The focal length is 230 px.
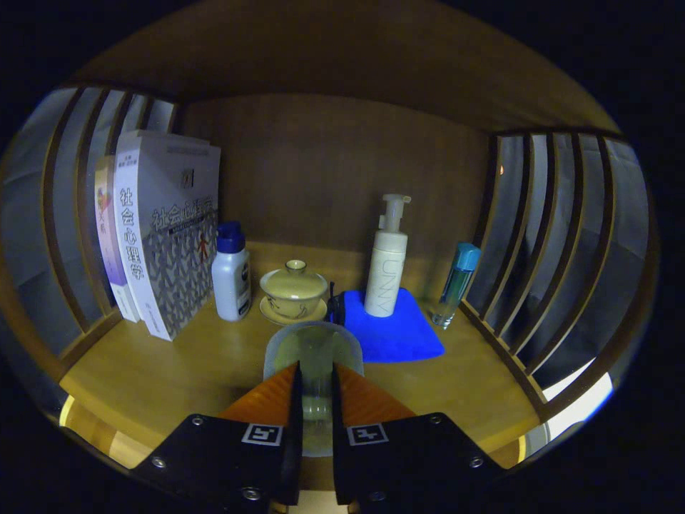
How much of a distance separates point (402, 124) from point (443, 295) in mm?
301

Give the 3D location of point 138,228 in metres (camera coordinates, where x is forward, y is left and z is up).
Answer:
(0.145, 0.177, 0.032)

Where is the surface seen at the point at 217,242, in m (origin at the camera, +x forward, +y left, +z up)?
(0.229, 0.135, 0.020)

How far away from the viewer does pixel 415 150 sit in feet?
1.025

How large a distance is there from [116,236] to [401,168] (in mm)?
387

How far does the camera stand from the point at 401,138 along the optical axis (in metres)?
0.304

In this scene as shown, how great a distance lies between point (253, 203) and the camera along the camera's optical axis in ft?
1.076

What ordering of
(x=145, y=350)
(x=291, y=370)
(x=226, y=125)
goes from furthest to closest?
(x=226, y=125) > (x=145, y=350) > (x=291, y=370)

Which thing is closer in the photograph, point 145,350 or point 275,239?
point 145,350

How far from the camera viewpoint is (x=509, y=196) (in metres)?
0.283

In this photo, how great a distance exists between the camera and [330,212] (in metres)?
0.343

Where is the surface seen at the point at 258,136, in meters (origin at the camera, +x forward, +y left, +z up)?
(0.288, 0.118, 0.208)

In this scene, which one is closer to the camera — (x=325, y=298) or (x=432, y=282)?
(x=325, y=298)

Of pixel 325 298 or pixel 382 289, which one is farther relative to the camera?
pixel 325 298

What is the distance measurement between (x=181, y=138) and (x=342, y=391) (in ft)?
0.960

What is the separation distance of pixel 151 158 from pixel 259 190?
7.43 inches

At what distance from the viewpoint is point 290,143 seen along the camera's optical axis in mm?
298

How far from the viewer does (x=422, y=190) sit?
0.338 meters

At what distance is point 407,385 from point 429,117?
42.2cm

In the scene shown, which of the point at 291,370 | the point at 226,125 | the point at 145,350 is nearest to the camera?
the point at 291,370

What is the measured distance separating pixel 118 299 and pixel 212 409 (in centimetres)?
20.2

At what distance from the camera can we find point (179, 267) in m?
0.220

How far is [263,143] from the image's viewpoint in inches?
11.56
